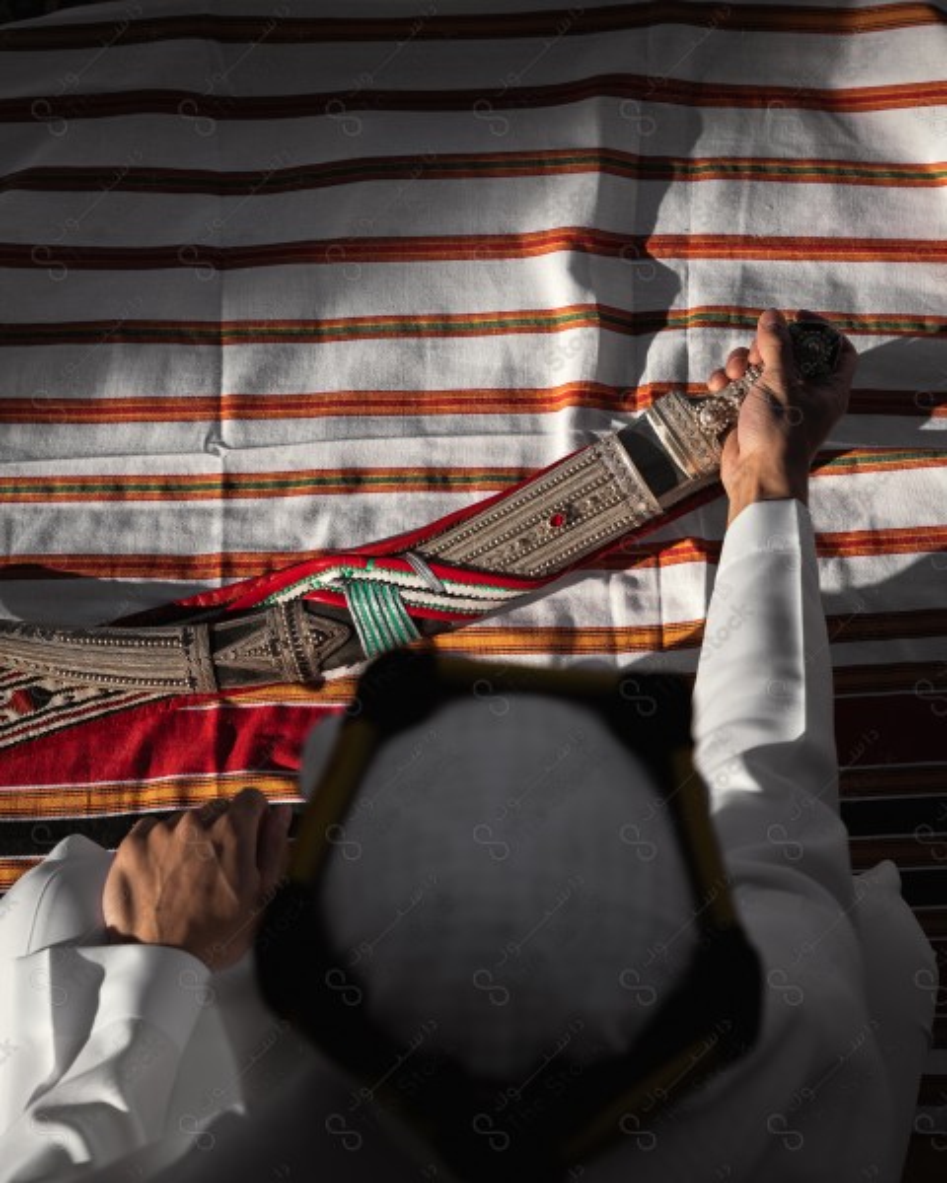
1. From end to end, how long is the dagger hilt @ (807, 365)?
0.4ft.
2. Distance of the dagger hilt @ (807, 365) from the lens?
4.7ft.
